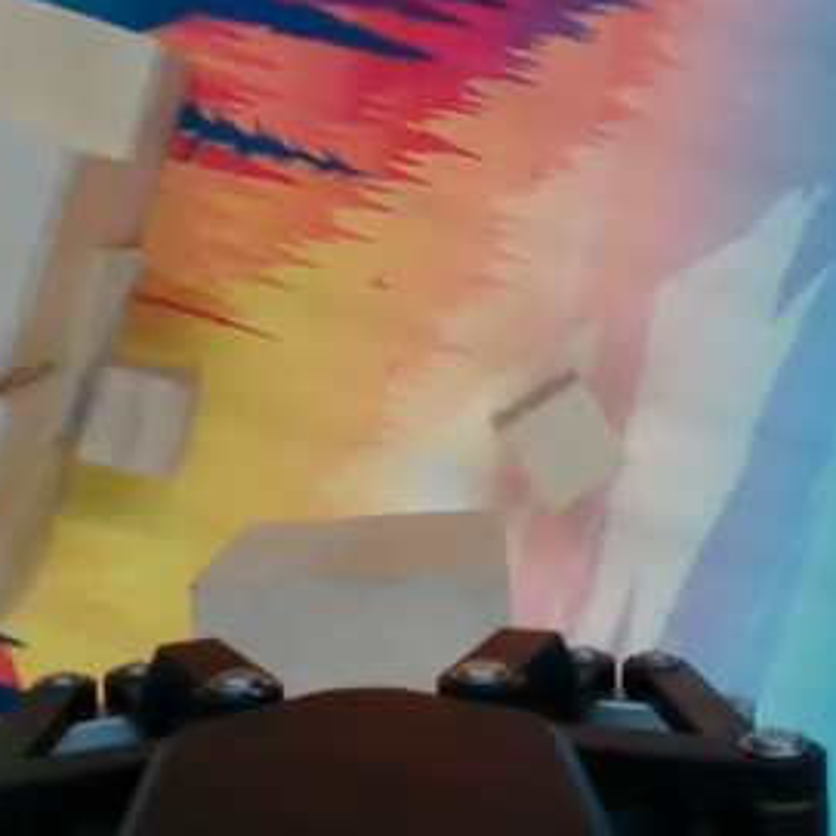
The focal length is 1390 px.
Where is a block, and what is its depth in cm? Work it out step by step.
Position in the image: (559, 433)
Edges: (532, 391), (592, 489)
Size in pixels = √((592 - 532)² + (489 - 391)²) = 115 px
Real size ≈ 3.4 cm
Distance = focal length × real size / size in pixels = 1390 × 3.4 / 115 = 41.1 cm
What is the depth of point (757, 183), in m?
0.444
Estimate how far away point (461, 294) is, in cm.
44.8
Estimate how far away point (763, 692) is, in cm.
45.5
